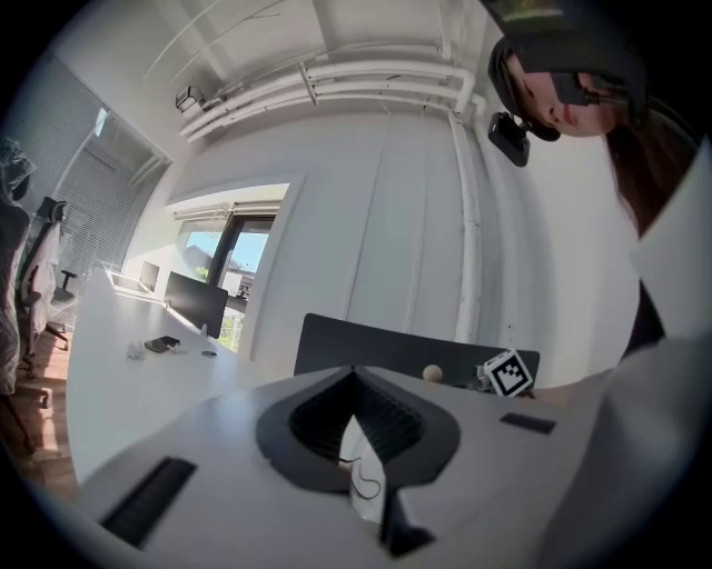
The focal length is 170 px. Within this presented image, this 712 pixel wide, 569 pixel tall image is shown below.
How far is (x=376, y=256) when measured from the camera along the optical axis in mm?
802

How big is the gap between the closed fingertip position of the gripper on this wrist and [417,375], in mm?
422

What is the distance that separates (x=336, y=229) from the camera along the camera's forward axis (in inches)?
34.05

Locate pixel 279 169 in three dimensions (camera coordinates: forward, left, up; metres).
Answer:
(1.058, 0.562, 0.865)

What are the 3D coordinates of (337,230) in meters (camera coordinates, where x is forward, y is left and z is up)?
(0.863, 0.089, 0.284)

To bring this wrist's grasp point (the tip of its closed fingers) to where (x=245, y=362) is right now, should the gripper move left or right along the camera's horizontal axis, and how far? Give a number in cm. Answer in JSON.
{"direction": "left", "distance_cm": 43.2}

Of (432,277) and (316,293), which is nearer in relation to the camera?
(432,277)

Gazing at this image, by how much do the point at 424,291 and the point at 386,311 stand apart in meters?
0.198

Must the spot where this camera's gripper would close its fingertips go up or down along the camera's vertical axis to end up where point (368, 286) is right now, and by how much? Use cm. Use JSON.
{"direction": "up", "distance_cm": 4.2}

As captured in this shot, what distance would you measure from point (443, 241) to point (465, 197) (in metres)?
0.269

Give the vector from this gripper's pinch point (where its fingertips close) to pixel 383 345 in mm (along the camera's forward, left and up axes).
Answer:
(358, -76, -126)

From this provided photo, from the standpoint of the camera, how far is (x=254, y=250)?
4.171ft

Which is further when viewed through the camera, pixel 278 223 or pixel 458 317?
pixel 278 223

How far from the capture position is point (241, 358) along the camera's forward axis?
57.5 cm

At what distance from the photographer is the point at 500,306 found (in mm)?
614

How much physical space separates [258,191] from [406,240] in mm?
1136

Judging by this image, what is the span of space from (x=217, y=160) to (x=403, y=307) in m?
2.416

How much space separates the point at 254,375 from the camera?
48.1cm

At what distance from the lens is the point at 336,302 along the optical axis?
78.3 centimetres

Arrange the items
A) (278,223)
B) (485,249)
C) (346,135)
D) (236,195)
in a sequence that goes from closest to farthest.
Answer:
1. (485,249)
2. (278,223)
3. (346,135)
4. (236,195)

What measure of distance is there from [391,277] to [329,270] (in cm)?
29.9

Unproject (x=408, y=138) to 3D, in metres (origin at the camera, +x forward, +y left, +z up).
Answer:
(0.950, -0.392, 1.052)

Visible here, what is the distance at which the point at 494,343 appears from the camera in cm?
59.1

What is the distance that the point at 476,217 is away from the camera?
0.685 metres

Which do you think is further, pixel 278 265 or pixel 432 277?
pixel 278 265

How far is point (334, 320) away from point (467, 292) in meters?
0.538

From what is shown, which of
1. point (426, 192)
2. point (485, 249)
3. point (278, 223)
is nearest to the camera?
point (485, 249)
